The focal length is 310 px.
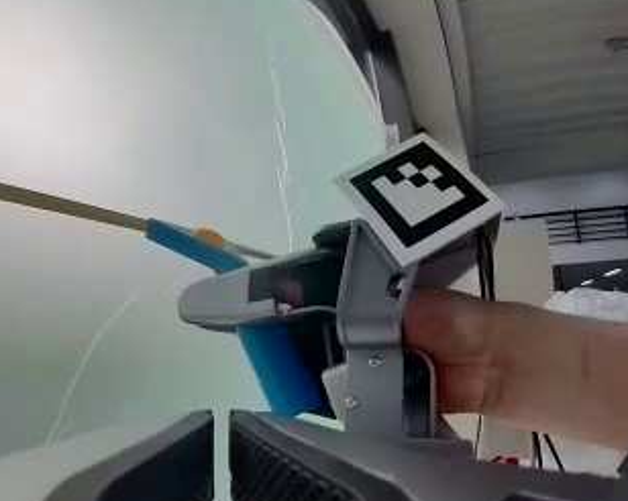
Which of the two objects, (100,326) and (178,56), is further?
(178,56)

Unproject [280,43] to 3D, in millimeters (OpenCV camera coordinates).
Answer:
(-40, -363, 488)

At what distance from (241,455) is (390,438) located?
79 millimetres

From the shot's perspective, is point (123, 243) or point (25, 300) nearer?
point (25, 300)

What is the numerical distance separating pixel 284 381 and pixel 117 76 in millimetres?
267

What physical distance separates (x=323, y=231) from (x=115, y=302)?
0.502ft

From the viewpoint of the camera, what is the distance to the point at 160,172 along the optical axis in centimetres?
23.4

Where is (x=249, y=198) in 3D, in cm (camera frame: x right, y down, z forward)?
(-7.3, -6.2, 35.2)

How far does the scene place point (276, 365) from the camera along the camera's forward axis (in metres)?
0.177

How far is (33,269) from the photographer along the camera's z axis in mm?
134

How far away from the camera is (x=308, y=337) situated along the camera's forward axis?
183mm

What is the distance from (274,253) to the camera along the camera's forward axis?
389 millimetres

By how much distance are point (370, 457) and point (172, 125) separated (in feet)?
0.936

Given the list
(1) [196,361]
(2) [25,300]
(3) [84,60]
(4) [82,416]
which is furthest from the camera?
(1) [196,361]

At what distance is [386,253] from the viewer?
14.8cm

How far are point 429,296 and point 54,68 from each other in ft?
0.921

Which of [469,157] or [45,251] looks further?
[469,157]

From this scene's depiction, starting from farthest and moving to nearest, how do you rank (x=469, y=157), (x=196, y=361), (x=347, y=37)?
(x=469, y=157) → (x=347, y=37) → (x=196, y=361)

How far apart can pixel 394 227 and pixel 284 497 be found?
0.119 metres

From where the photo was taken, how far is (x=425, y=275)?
7.97 inches

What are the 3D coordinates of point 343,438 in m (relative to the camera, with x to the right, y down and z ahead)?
(0.011, 0.054, 0.082)

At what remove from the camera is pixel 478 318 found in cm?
15.1

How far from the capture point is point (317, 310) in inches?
6.45
